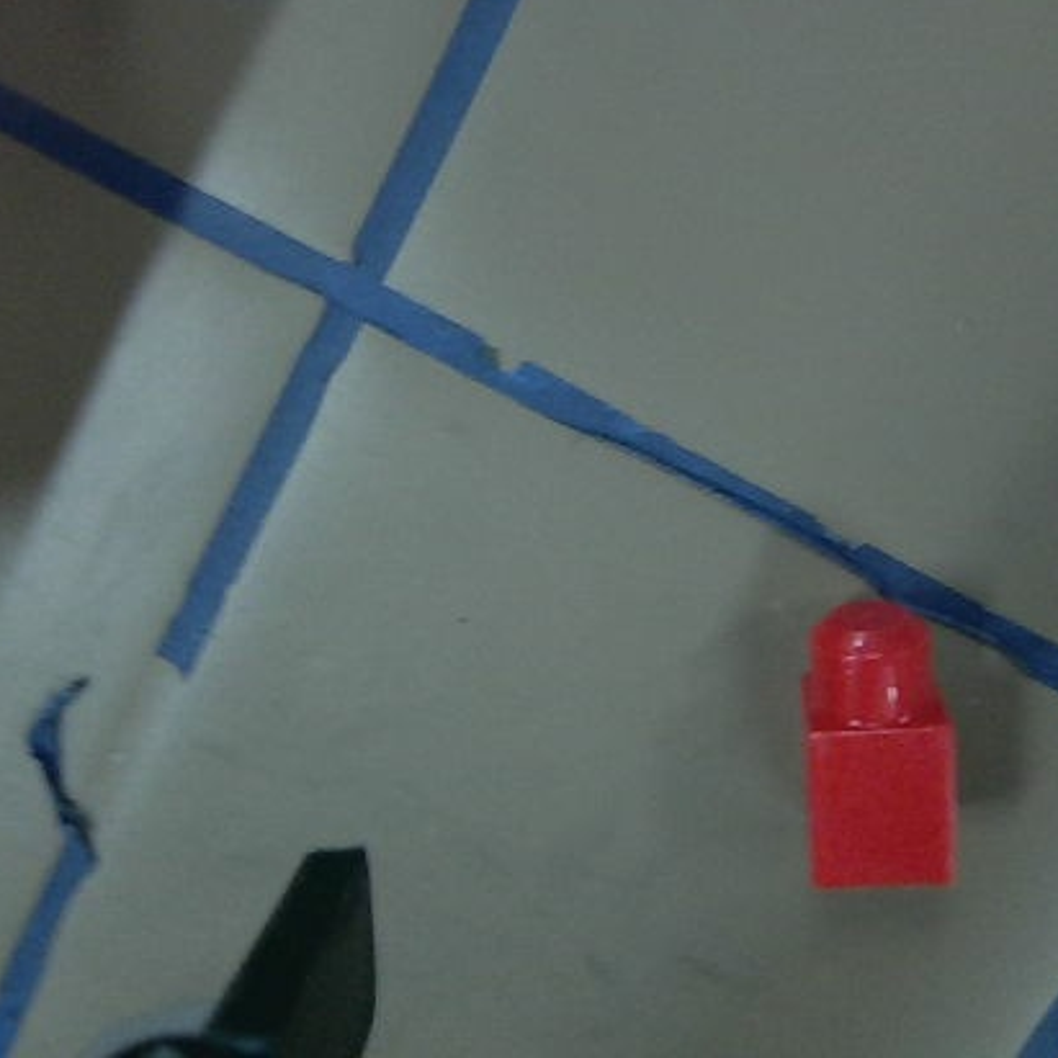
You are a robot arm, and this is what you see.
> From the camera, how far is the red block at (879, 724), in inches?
Estimated at 10.0 inches.
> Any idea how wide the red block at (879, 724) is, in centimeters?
About 3.1 centimeters.
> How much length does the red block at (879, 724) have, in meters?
Somewhere around 0.060 meters.
